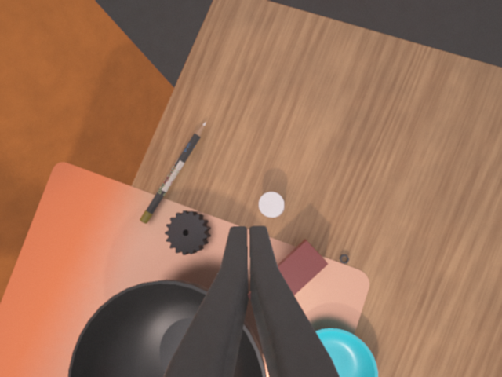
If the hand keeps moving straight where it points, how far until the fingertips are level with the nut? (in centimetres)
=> 17.1
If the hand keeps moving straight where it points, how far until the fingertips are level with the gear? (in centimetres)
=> 20.2
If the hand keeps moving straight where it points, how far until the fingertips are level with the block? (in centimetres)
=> 15.1
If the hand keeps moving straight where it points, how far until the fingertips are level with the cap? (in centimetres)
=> 19.8
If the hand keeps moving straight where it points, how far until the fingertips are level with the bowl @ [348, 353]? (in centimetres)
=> 12.1
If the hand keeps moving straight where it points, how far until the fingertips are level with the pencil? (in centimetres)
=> 24.8
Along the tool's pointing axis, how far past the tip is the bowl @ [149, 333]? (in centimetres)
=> 15.6
